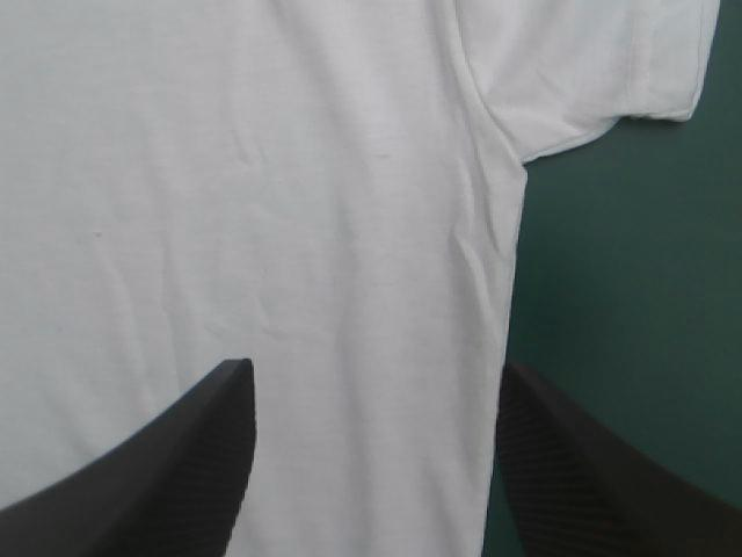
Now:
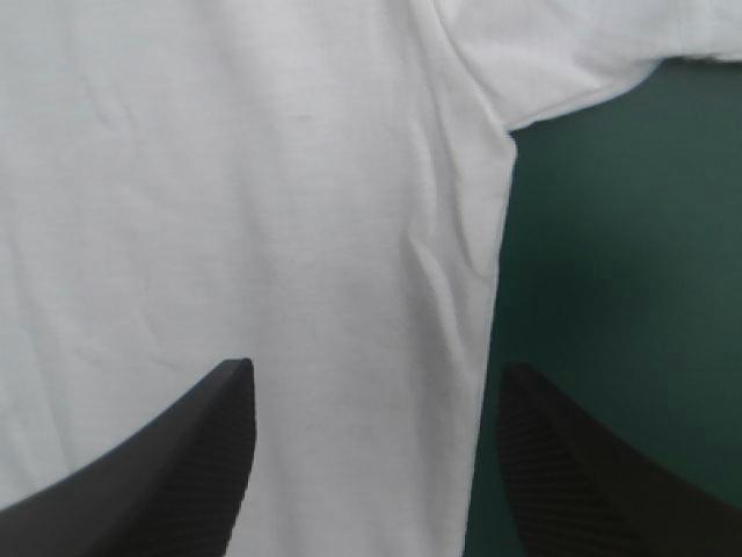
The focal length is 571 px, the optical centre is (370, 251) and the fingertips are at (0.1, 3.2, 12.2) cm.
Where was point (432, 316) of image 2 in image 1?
[470, 290]
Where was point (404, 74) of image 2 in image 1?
[453, 128]
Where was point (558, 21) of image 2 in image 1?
[552, 94]
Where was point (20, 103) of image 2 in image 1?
[183, 146]
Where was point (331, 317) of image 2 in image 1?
[398, 294]
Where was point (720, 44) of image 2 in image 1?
[652, 108]
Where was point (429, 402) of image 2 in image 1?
[468, 354]
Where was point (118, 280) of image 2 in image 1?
[242, 272]
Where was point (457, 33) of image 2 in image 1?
[489, 101]
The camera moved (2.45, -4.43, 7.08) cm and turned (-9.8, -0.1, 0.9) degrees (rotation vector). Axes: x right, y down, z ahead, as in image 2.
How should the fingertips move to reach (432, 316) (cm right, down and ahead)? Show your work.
Same point in image 1: (470, 290)
Lens distortion: small
Corrected for the turn = (470, 290) rotated by (9.8, 0.1, -0.9) degrees = (471, 190)
Shift in y = 190 - 316 = -126 px
Pixels from centre = 190 - 251 = -61 px
Depth = (focal length · move down - pixels from centre · move ahead) / shift = (571 · (-4.43) - (-61) · 7.08) / (-126) = (-2529.53 - (-431.88)) / (-126) = -2097.65 / (-126) = 16.6 cm
Right of the camera = (x - centre x) · depth / focal length = (432 - 370) · 16.6 / 571 = 1.8 cm
Down from the camera = (y - centre y) · depth / focal length = (316 - 251) · 16.6 / 571 = 1.9 cm
Offset = (right, down, depth) - fingertips = (1.8, 1.9, 16.6) - (0.1, 3.2, 12.2) = (1.7, -1.3, 4.4) cm
Would the fingertips close on that exact spot? no
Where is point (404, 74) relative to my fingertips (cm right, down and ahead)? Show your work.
Same point in image 1: (453, 128)
Lens distortion: small
Corrected for the turn = (453, 128) rotated by (9.8, 0.1, -0.9) degrees = (456, 19)
Shift in y = 19 - 74 = -55 px
Pixels from centre = 19 - 251 = -232 px
Depth = (focal length · move down - pixels from centre · move ahead) / shift = (571 · (-4.43) - (-232) · 7.08) / (-55) = (-2529.53 - (-1642.56)) / (-55) = -886.97 / (-55) = 16.1 cm
Right of the camera = (x - centre x) · depth / focal length = (404 - 370) · 16.1 / 571 = 1.0 cm
Down from the camera = (y - centre y) · depth / focal length = (74 - 251) · 16.1 / 571 = -5.0 cm
Offset = (right, down, depth) - fingertips = (1.0, -5.0, 16.1) - (0.1, 3.2, 12.2) = (0.9, -8.2, 3.9) cm
Would the fingertips close on that exact spot? no
